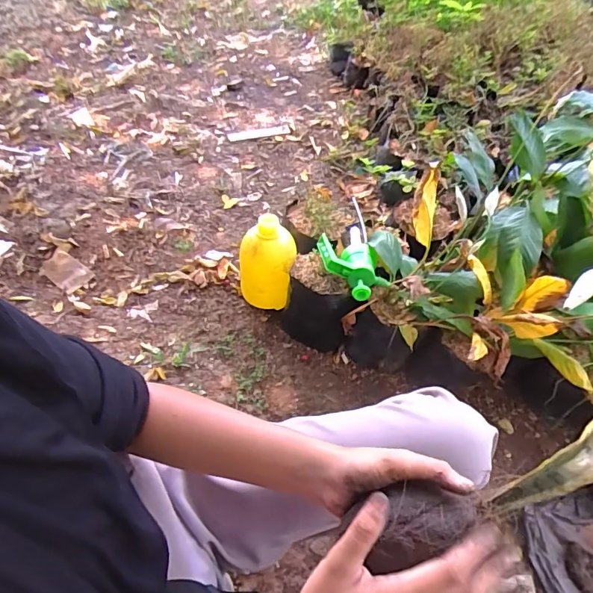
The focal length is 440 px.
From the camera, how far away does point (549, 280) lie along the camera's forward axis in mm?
751

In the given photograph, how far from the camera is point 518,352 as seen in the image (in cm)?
87.8

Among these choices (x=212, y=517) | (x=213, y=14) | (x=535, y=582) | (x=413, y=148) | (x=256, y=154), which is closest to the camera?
(x=212, y=517)

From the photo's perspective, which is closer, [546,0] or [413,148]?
[413,148]

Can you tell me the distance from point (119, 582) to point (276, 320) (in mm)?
754

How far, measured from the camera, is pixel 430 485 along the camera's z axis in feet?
1.067

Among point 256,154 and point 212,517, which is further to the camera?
point 256,154

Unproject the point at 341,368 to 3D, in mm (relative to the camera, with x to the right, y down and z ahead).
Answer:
(100, 160, 986)

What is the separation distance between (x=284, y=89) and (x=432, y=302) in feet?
4.055

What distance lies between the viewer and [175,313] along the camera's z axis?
1.024 metres

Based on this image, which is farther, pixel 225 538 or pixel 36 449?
pixel 225 538

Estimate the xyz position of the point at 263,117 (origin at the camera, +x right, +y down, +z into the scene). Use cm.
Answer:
(-12.1, -65.0, 161.4)

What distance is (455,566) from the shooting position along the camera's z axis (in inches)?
11.27

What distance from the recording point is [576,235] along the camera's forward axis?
0.831 meters

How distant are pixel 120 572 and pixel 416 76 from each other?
1589mm

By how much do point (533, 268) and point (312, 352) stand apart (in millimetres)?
473

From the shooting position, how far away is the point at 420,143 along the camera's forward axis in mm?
1330

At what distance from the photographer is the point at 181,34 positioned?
6.950 feet

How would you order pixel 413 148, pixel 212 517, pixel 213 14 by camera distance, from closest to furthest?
pixel 212 517 < pixel 413 148 < pixel 213 14

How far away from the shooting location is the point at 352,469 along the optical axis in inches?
13.47

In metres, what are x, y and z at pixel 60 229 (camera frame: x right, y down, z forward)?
(-0.625, -0.177, 1.173)

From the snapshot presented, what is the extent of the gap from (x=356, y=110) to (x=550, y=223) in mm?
958

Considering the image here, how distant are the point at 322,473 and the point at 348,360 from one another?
64.6cm
